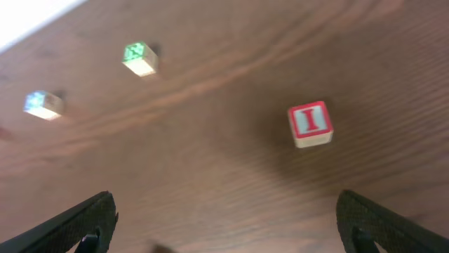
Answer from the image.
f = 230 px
<question>Is the gripper more to the left than the white block at <44, 105> is? Answer yes or no.</question>
<answer>no</answer>
<question>remaining gripper advance to the white block at <44, 105> in cm?</question>
<answer>About 24.4cm along the axis.</answer>
